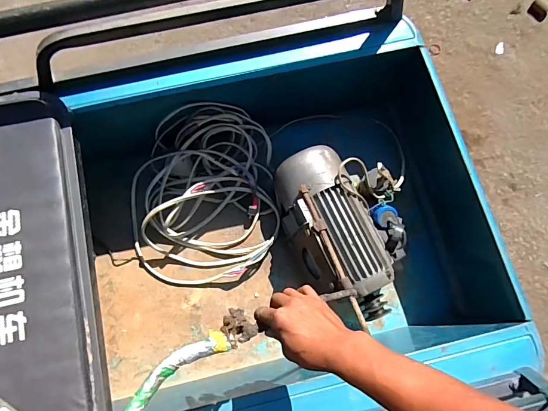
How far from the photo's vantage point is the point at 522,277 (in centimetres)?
118.6

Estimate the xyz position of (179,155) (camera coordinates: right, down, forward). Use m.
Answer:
(-0.222, -0.117, 0.835)

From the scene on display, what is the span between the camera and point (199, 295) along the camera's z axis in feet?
2.799

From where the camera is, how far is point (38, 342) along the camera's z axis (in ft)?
1.822

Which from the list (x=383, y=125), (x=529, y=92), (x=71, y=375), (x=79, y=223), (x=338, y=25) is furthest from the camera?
(x=529, y=92)

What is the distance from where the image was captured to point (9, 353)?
0.543 m

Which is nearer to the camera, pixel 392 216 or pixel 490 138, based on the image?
pixel 392 216

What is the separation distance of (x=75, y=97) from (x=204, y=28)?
82.7 centimetres

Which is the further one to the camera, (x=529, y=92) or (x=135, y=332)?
(x=529, y=92)

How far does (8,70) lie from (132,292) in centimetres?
112.9

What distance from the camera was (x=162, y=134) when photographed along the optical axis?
81.4cm

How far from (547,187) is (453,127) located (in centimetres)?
73.0

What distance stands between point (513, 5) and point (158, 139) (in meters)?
1.348

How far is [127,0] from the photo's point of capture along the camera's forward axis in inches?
22.38

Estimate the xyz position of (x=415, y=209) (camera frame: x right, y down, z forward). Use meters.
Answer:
(0.346, 0.011, 0.899)

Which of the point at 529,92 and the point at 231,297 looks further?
the point at 529,92

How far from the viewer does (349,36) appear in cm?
78.0

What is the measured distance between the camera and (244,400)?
0.609m

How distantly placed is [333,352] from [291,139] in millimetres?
681

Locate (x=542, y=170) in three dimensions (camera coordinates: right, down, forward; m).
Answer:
(0.885, -0.116, 1.230)

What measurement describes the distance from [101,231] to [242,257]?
0.346 metres

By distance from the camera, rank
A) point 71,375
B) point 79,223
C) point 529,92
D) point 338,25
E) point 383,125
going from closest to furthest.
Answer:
point 71,375 < point 79,223 < point 338,25 < point 383,125 < point 529,92

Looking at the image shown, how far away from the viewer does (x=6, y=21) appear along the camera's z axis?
0.531 meters
